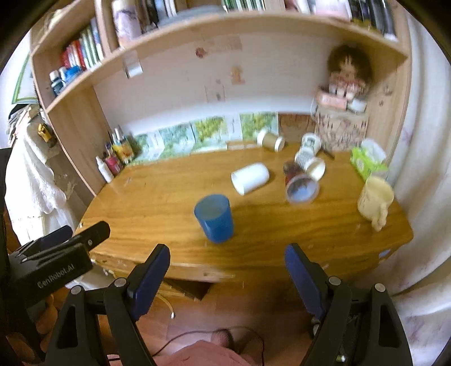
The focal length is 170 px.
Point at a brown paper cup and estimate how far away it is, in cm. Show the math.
Location: (271, 140)
Opposite edges: (257, 135), (284, 146)
Apparent size = √((284 − 257)² + (146 − 135)²) = 29 px
True size ≈ 10.4 cm
Distance from the camera = focal length × true size / apparent size = 170 × 10.4 / 29 = 61.0 cm
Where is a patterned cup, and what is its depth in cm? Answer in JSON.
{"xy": [310, 163], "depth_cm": 43.7}
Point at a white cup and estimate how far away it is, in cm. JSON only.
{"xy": [249, 178], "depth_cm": 45.2}
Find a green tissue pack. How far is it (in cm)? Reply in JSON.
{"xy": [366, 160], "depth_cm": 41.0}
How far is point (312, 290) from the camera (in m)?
0.071
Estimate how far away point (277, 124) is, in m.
0.660
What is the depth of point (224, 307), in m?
0.895
